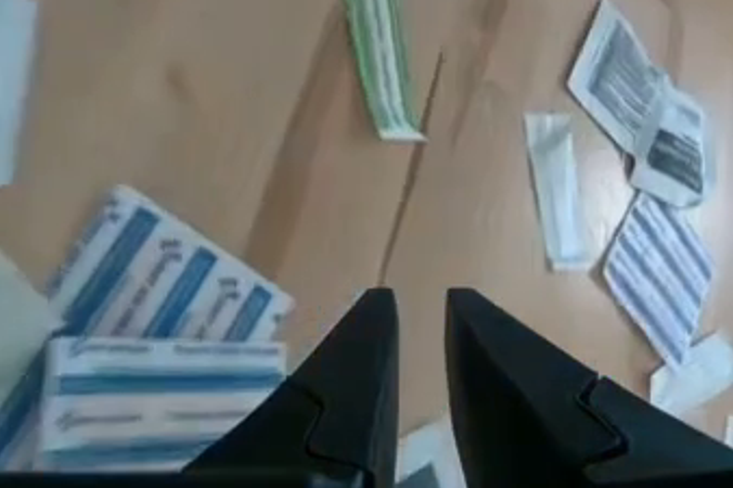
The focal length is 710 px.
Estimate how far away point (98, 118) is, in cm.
17.3
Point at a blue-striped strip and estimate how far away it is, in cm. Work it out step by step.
Location: (163, 326)
Opposite edges: (156, 337), (211, 251)
Apparent size = sqrt((211 - 156)**2 + (337 - 251)**2) = 102 px
True size ~ 2.5 cm
Depth = focal length * true size / apparent size = 710 * 2.5 / 102 = 17.4 cm
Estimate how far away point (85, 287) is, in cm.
16.4
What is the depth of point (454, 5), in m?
0.252
